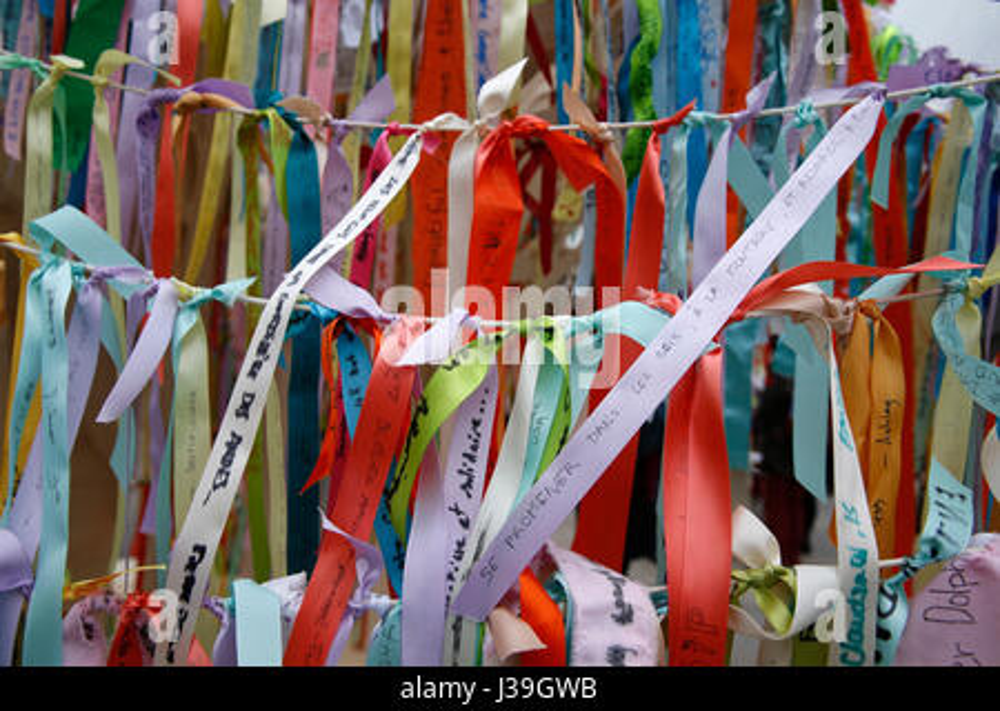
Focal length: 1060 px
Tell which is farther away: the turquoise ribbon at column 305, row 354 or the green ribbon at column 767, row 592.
turquoise ribbon
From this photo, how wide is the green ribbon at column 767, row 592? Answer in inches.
1.0
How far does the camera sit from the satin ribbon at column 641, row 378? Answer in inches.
21.3
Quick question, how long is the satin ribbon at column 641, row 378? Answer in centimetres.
33.8
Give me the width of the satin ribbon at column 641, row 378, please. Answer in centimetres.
2.1
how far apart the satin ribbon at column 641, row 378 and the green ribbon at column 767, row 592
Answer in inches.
5.3
